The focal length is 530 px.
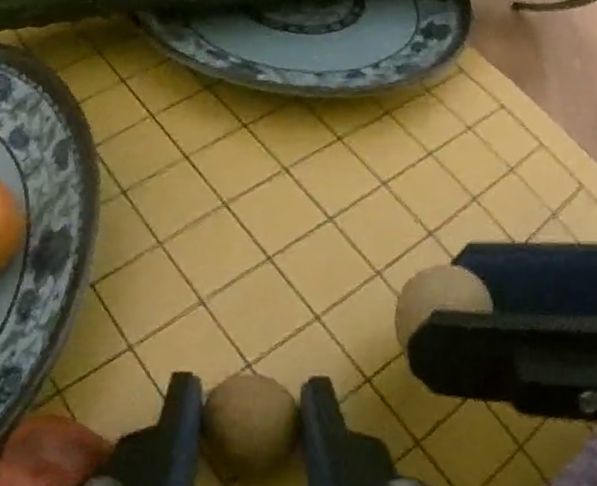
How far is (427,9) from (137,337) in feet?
0.59

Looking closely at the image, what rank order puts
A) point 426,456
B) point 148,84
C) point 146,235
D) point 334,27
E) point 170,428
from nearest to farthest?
point 170,428 < point 426,456 < point 146,235 < point 148,84 < point 334,27

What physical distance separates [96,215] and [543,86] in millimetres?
197

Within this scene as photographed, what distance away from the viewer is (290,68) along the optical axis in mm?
184

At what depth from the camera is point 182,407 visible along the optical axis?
10.2 cm

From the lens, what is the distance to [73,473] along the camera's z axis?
93 millimetres

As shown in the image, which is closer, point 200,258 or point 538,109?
point 200,258

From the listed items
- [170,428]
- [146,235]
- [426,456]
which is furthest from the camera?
[146,235]

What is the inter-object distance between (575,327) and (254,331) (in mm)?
85

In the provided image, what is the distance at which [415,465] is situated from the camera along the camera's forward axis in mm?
129

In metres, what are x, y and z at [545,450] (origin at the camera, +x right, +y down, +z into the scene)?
(0.074, 0.060, 0.134)

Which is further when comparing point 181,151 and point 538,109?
point 538,109

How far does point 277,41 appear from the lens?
0.632ft

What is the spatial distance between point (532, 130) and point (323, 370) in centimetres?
13.0

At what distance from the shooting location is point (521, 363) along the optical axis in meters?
0.09

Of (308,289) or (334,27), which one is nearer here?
(308,289)

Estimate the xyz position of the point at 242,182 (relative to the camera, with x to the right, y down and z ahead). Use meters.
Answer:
(-0.018, -0.019, 0.165)

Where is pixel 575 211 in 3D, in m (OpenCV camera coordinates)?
(0.105, -0.012, 0.177)

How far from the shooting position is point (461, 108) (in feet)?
0.63

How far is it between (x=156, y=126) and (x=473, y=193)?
0.11m

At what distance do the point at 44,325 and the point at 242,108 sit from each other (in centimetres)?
10.0

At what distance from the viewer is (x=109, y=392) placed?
12.9 centimetres

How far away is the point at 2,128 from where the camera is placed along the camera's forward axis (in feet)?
0.51
